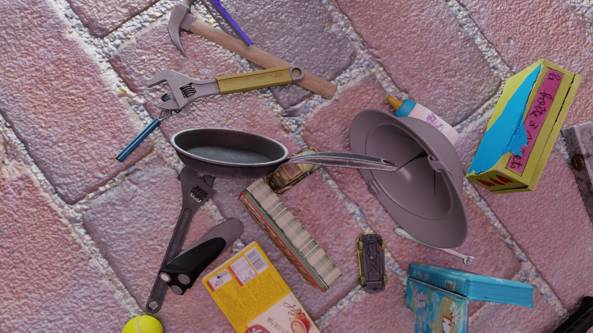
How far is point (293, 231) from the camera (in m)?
0.675
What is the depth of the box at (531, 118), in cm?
75.5
